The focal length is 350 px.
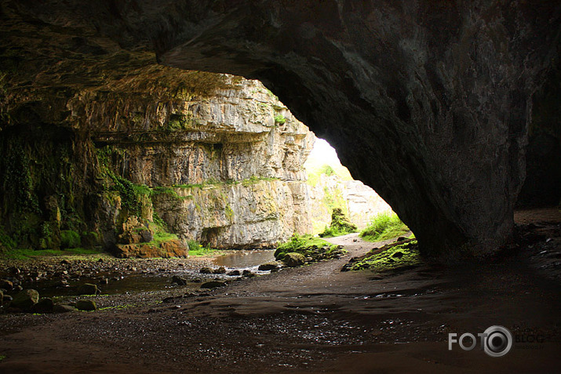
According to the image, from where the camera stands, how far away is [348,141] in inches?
278

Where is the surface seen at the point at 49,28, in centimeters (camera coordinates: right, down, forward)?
(-543, -372, 816)

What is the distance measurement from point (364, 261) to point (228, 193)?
20.2 meters

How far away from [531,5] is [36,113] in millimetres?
18547

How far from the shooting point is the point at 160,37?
529cm

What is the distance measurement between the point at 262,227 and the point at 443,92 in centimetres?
2487

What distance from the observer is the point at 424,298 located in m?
3.95

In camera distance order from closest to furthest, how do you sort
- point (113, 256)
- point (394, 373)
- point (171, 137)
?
point (394, 373), point (113, 256), point (171, 137)

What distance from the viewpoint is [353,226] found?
25.4m

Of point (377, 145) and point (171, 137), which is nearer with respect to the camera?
point (377, 145)

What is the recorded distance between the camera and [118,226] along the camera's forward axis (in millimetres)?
19328

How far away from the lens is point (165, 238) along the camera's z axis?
19.4 meters

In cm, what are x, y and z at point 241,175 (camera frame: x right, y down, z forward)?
(-330, -99, 2927)

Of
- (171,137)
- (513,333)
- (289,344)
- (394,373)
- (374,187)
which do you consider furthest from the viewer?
(171,137)

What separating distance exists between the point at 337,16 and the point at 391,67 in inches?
42.9

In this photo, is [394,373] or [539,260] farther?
[539,260]

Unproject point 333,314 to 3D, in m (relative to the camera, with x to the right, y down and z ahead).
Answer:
(0.58, 1.40, 3.83)

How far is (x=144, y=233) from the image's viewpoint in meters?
18.8

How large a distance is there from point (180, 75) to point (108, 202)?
8079 millimetres

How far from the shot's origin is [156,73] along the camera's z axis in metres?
16.4

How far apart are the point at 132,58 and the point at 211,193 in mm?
14757

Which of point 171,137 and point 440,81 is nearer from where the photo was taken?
point 440,81

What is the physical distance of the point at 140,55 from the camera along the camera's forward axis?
469 inches
